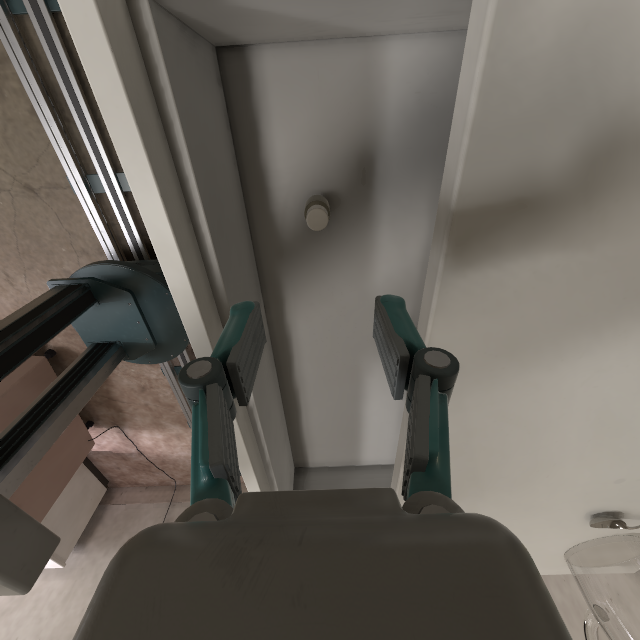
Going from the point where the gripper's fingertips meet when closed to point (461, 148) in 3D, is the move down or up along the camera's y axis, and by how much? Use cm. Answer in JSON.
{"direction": "up", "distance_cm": 9.3}

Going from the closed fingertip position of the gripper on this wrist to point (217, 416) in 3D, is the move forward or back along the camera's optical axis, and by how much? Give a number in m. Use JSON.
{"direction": "back", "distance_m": 0.051}

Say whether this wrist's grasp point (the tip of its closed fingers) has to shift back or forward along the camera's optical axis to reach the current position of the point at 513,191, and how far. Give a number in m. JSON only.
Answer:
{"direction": "forward", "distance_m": 0.020}

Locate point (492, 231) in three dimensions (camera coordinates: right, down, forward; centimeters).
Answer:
(10.0, -5.1, 16.8)

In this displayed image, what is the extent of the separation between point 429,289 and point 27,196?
4.795 ft

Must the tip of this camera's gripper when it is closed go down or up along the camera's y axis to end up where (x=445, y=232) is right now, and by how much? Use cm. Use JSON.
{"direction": "up", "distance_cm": 5.7}

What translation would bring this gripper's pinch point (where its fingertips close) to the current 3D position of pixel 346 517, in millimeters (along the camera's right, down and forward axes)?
(5, 29, -84)

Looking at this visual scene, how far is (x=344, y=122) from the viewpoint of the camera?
288 mm

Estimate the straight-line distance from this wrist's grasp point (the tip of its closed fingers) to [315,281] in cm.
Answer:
25.6

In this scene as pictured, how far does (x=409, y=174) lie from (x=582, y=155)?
18.7 centimetres

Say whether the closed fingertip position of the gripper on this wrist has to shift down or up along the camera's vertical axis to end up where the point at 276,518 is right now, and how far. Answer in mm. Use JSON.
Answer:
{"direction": "down", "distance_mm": 30}

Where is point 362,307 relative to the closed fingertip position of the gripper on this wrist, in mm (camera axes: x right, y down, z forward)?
(61, -24, 273)

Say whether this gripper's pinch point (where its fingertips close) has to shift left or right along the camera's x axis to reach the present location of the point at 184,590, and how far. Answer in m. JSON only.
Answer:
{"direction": "left", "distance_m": 0.019}

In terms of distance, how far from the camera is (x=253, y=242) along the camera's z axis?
355 mm

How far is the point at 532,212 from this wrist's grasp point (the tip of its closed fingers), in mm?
139

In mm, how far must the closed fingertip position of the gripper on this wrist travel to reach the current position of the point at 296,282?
258

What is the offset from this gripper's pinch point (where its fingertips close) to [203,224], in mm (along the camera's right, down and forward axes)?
(-87, -78, 83)

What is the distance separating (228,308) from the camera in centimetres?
26.1

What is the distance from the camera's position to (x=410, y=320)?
121mm

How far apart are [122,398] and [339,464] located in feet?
5.041
